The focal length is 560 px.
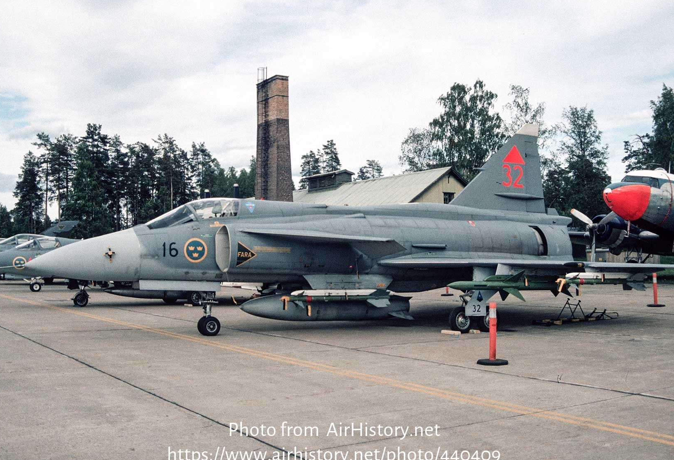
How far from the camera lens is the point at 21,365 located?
7672mm

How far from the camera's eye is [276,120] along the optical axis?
39.1 meters

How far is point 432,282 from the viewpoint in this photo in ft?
42.8

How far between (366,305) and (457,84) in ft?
139

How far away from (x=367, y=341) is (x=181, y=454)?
20.6 ft

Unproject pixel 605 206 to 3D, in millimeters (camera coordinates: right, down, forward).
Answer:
(21784, -1934, 45686)

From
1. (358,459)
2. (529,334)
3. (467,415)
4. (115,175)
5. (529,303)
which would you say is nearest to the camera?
(358,459)

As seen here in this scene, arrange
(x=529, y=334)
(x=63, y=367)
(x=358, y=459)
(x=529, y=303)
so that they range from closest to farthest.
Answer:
(x=358, y=459) < (x=63, y=367) < (x=529, y=334) < (x=529, y=303)

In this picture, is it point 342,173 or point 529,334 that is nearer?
point 529,334

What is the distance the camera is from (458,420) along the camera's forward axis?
198 inches

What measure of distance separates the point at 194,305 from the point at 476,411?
13.8 metres

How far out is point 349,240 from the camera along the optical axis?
11114mm

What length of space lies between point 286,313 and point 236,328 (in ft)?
5.32

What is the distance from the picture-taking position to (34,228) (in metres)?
73.6

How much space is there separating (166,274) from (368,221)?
172 inches

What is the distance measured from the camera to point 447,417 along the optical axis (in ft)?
16.9

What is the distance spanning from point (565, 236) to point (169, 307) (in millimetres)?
11614

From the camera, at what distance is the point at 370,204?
35401mm

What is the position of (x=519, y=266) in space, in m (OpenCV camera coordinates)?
(3.68, 0.73, 11.30)

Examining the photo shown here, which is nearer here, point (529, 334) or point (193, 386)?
point (193, 386)

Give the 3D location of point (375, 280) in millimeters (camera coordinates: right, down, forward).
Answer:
(822, 1075, 11940)

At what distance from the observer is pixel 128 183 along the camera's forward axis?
62823 mm

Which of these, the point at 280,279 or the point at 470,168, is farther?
the point at 470,168
